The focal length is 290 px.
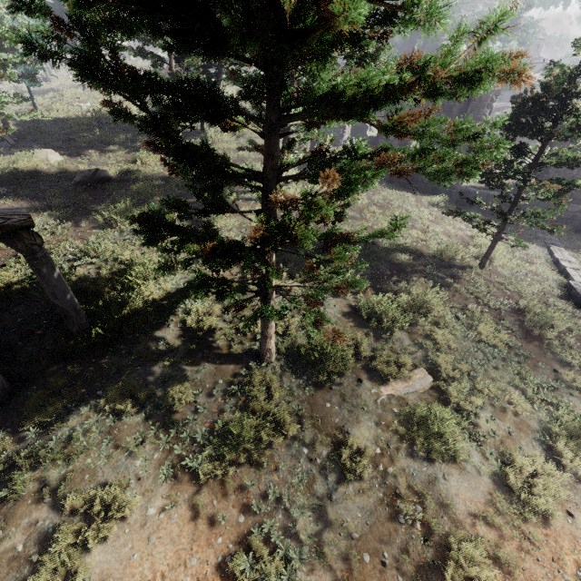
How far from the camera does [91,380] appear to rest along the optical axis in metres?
6.65

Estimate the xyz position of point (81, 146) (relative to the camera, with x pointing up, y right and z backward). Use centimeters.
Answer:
(950, -1381, -1917)

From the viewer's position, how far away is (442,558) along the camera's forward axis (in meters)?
4.79

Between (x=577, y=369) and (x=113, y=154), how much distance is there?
2546 centimetres

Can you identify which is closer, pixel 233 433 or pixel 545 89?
pixel 233 433

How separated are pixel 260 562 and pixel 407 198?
18.9 metres

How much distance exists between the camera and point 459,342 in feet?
29.3

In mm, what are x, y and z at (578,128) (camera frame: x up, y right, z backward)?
(4746, 8441, -8508)

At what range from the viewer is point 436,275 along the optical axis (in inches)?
475

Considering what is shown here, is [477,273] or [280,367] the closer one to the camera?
[280,367]

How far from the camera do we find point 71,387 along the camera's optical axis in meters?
6.49

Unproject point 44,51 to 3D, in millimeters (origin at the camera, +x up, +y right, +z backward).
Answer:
(2583, -2661, -3137)

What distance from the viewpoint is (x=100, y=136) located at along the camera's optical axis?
66.3 ft

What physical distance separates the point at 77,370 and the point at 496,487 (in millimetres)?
9427

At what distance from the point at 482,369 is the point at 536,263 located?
32.6 feet

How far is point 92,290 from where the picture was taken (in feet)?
29.8

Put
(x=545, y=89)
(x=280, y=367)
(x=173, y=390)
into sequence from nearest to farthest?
(x=173, y=390) → (x=280, y=367) → (x=545, y=89)

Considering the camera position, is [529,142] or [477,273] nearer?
[477,273]

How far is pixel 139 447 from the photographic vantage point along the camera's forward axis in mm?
5617

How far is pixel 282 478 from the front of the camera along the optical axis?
5.62 m

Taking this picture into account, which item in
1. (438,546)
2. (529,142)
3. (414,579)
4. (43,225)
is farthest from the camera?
(529,142)

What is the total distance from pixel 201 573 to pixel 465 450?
5.33m

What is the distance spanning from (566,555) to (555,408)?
3.78 m
